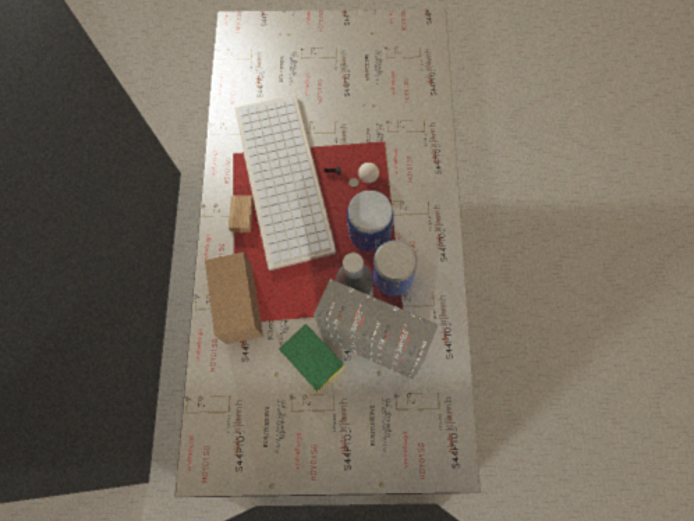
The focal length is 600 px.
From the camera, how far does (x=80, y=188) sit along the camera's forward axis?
1.39 meters

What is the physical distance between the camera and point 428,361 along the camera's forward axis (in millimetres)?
1076

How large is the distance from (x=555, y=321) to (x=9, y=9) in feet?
5.48

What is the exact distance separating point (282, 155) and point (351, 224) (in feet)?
0.79

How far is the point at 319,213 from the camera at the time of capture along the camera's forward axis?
114.8cm

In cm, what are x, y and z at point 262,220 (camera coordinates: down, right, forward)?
(-7.6, -16.1, 115.1)

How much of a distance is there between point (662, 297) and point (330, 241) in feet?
4.41

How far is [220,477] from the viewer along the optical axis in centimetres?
103.1

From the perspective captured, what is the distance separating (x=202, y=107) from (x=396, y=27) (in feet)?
3.67

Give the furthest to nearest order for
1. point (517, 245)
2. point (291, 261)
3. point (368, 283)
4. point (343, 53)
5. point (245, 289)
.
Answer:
point (517, 245), point (343, 53), point (291, 261), point (245, 289), point (368, 283)

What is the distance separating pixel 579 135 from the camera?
6.975ft

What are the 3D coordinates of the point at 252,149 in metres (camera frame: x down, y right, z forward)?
(-0.221, -0.188, 1.194)

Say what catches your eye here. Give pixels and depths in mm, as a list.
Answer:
- block (240,213): 1149 mm
- can (395,268): 1013 mm
- sponge (311,357): 1054 mm
- box (233,298): 1030 mm

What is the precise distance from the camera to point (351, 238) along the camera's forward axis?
3.667 ft

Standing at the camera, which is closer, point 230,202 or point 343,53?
point 230,202

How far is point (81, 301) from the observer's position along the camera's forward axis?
139.8 centimetres

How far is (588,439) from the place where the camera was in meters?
1.82

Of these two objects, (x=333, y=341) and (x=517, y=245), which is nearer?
(x=333, y=341)
